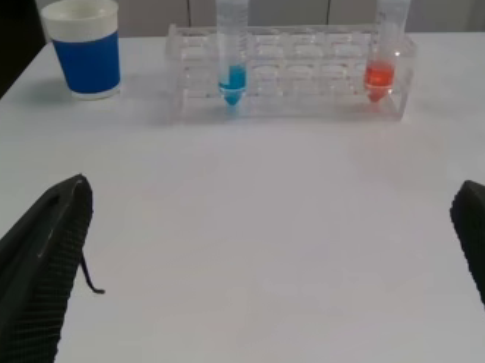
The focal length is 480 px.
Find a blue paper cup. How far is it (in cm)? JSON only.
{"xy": [91, 63], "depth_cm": 49.6}
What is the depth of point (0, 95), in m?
2.264
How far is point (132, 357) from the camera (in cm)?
28.1
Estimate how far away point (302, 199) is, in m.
0.387
